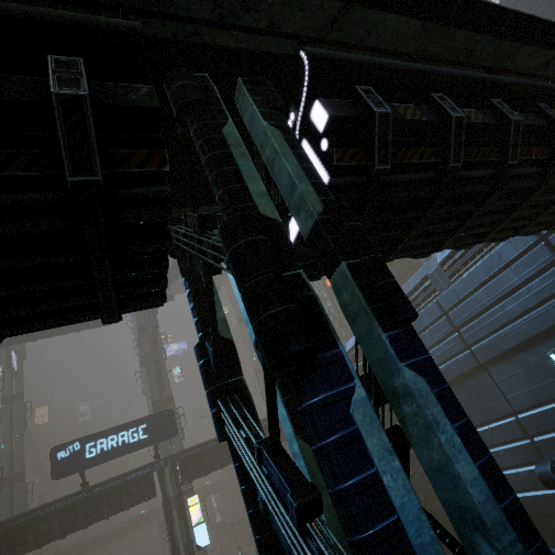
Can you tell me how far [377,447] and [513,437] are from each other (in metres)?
17.5

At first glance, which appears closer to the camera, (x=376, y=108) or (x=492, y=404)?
(x=376, y=108)

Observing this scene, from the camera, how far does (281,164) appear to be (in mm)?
3726

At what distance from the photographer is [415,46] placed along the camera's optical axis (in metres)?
4.99

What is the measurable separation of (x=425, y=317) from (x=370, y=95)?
54.8 ft

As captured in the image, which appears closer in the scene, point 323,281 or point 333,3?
point 333,3

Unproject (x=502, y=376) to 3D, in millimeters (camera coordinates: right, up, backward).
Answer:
(10098, -4355, -15588)

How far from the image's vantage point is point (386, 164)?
411 centimetres

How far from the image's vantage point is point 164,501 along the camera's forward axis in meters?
26.8

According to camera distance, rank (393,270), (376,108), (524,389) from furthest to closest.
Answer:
1. (393,270)
2. (524,389)
3. (376,108)

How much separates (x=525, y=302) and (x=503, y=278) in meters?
1.24

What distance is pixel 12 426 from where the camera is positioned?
43919 mm

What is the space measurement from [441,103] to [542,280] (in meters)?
11.9

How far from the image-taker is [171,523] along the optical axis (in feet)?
86.3

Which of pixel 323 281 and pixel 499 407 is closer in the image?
pixel 499 407

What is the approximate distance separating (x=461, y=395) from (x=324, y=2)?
61.7ft

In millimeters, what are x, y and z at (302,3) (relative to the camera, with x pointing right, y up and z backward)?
(305, 3258, -3944)

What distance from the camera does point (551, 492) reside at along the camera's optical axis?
14.5 m

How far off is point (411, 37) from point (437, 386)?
492cm

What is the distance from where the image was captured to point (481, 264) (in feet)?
49.7

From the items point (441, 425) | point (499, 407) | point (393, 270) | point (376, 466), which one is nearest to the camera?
point (376, 466)

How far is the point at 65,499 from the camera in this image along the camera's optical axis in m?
25.8

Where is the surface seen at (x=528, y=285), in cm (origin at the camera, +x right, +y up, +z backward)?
(1002, -26, -1362)
